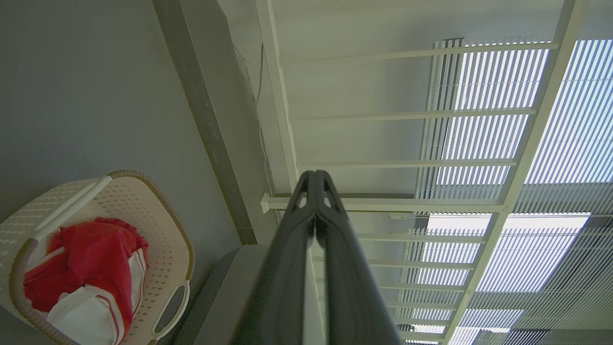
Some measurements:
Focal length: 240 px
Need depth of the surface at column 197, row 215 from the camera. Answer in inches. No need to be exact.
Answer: 29in or so.
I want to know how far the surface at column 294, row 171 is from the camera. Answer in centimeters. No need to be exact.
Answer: Roughly 93cm from the viewpoint.
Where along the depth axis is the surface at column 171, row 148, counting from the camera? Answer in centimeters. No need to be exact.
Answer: The depth is 63cm.
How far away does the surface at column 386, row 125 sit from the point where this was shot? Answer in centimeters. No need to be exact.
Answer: Estimated at 98cm.
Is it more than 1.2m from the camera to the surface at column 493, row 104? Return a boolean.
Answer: False
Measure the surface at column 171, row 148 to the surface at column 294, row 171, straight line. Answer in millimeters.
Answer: Around 444mm.
